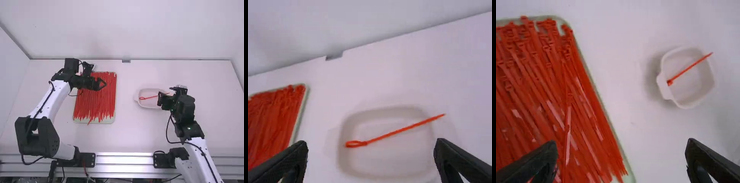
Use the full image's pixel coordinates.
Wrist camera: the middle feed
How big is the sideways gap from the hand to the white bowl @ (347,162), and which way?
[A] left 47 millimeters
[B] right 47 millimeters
A
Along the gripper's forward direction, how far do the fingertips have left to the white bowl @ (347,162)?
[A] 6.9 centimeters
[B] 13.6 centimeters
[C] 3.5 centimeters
B
